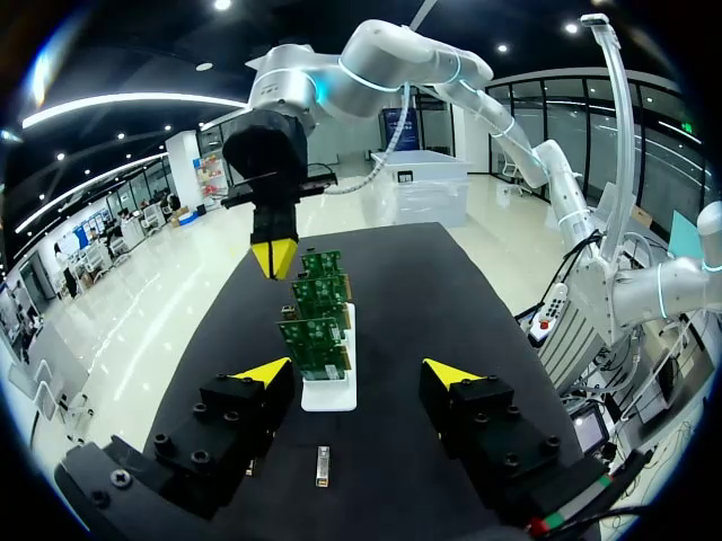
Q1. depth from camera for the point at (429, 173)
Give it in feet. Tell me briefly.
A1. Approximately 7.4 feet.

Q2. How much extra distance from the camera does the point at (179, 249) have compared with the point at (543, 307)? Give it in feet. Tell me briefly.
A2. Approximately 8.8 feet.

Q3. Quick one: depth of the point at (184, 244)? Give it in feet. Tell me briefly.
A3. Depth: 11.3 feet.

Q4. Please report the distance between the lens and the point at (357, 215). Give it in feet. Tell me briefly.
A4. The point at (357, 215) sits about 10.4 feet away.

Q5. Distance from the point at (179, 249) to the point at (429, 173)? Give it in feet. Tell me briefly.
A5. Best guess: 13.4 feet.

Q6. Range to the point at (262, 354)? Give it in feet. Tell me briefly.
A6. The depth is 1.3 feet.

